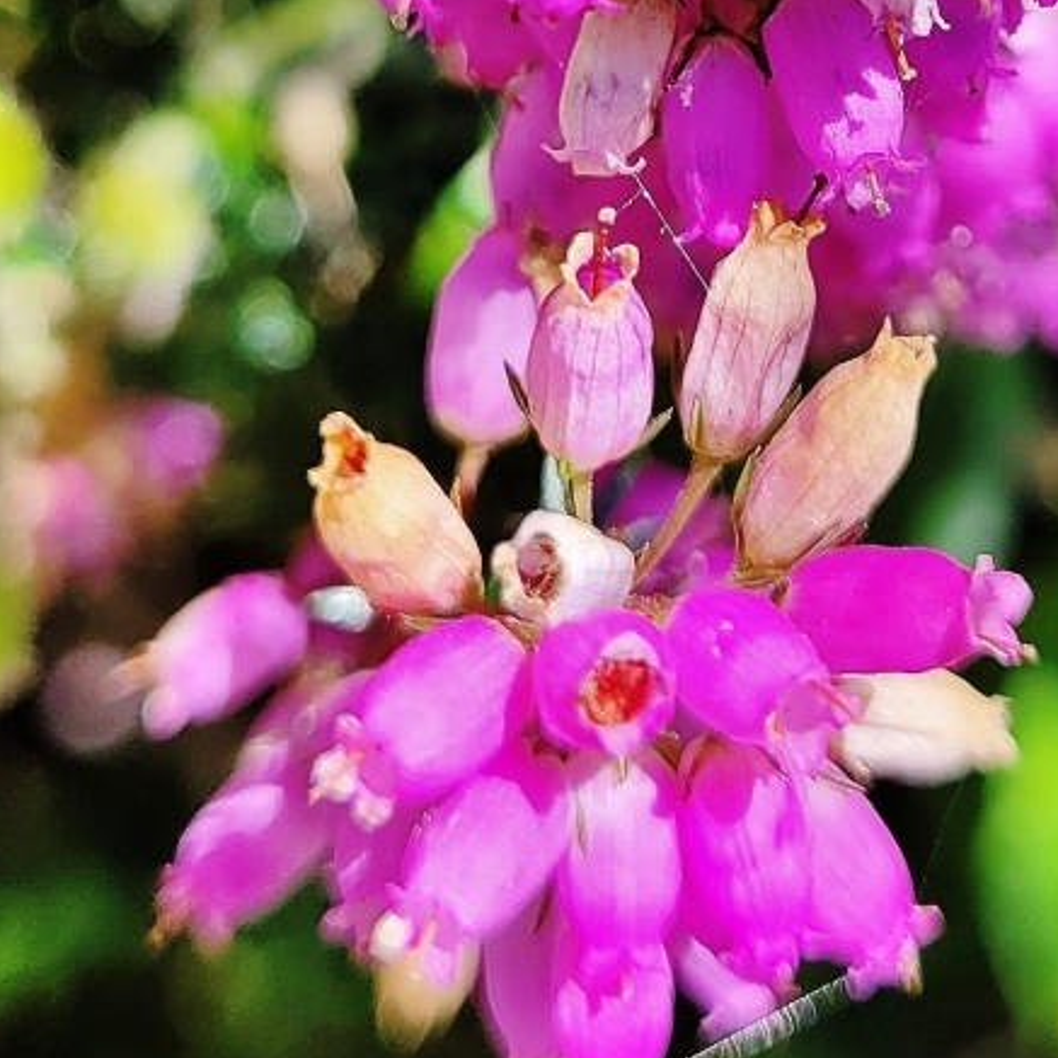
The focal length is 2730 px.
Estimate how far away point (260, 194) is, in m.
0.085
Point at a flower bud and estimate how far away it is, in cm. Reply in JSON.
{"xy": [749, 337], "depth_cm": 5.5}
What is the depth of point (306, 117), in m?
0.081
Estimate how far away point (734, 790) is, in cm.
5.4
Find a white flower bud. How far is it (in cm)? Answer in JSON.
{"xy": [923, 727], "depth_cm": 5.8}
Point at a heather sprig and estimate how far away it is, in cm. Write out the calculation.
Position in the image: (601, 696)
Edge pixels: (207, 940), (935, 359)
Size in pixels = √((935 − 207)² + (940 − 359)²) = 931 px
Real size ≈ 1.9 cm
Distance from the camera = focal length × real size ÷ size in pixels = 2730 × 1.9 ÷ 931 = 5.6 cm
